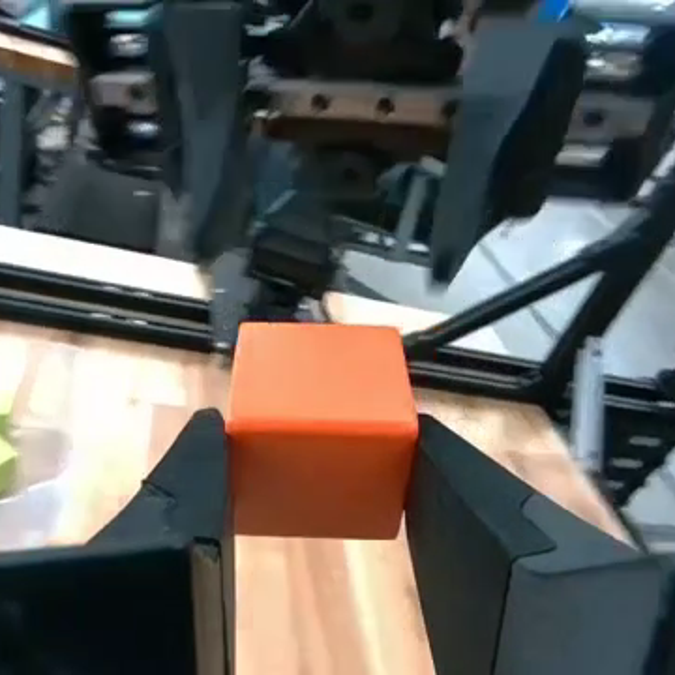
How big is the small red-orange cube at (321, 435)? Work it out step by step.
Actual span ≈ 3.9 cm
Endpoints: (318, 537), (325, 325)
Span in the image = √((325 − 318)² + (537 − 325)²) = 212 px
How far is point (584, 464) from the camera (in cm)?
68.8
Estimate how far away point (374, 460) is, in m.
0.099
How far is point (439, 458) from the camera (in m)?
0.088
